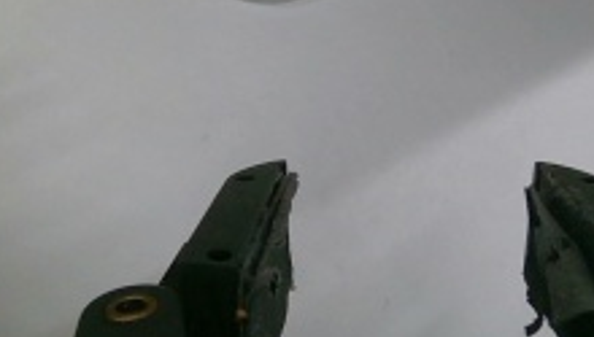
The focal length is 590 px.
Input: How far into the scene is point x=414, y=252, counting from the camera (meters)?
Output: I'd estimate 0.161 m.
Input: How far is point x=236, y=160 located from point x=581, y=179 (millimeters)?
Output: That's roughly 108 mm.
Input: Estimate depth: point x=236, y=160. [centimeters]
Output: Point x=236, y=160 sits about 17.8 cm away.
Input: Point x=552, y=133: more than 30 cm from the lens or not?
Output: No
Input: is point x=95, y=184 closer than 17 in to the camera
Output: Yes
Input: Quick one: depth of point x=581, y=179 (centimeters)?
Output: Approximately 9.1 cm.
